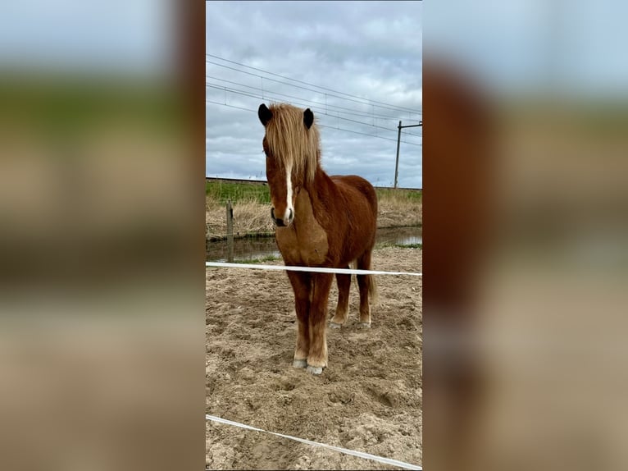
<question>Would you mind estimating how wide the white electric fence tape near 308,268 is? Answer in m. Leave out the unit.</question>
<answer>0.02</answer>
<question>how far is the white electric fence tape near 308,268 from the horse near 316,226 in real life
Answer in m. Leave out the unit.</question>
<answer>0.86</answer>
